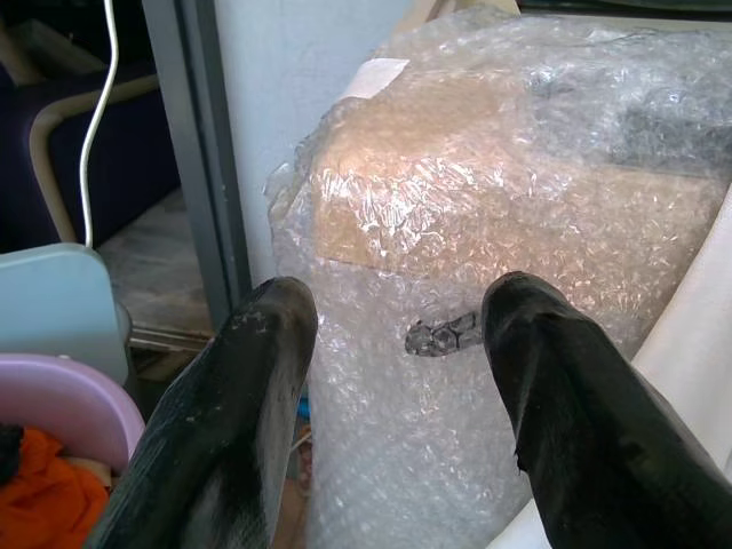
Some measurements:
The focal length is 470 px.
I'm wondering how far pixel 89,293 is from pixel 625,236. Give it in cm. 52.0 cm.
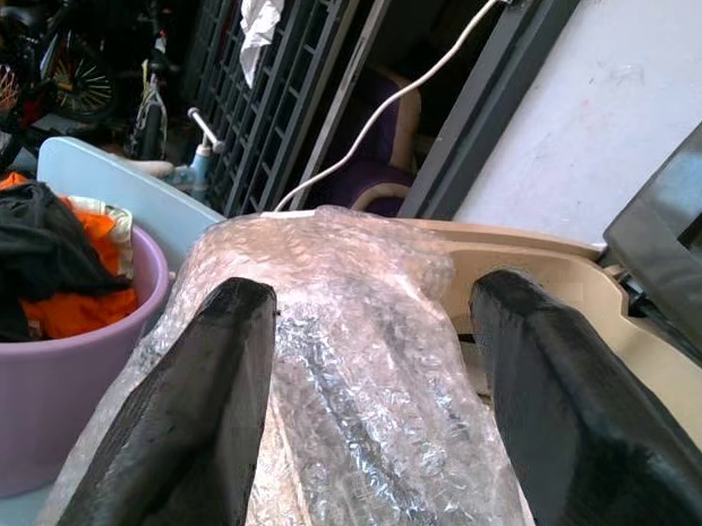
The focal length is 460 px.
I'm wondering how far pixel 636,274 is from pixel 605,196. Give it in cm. 27.4 cm.
